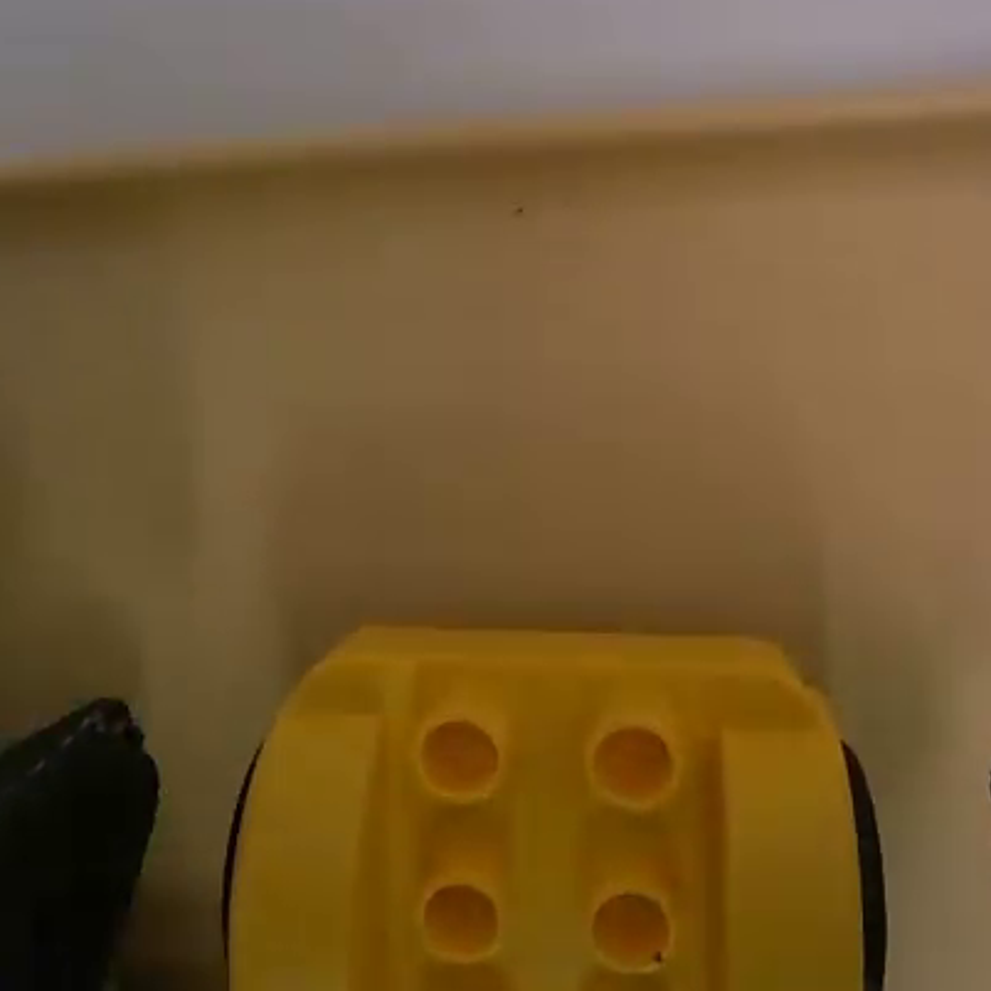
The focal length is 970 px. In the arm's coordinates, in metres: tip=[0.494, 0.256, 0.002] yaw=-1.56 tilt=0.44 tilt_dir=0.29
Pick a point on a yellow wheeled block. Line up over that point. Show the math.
Yellow wheeled block: at (548, 829)
Spot straight below the gripper: (568, 758)
Offset right in the image ≈ -0.001 m
Offset up in the image ≈ -0.005 m
Image right, in the arm's axes = (cos(yaw), sin(yaw)) = (cos(-1.56), sin(-1.56)) = (0.011, -1.000)
Image up, in the arm's axes = (-sin(yaw), cos(yaw)) = (1.000, 0.011)
Move = offset right × image right + offset up × image up = -0.001 × (0.011, -1.000) + (-0.005) × (1.000, 0.011) = (-0.005, 0.001) m
Target = tip + move = (0.494, 0.256) + (-0.005, 0.001) = (0.489, 0.257) m
Length of the move = √((-0.005)² + 0.001²) = 0.005 m
Lined up before moving (within 0.02 m)? 0.005 < 0.02, so yes
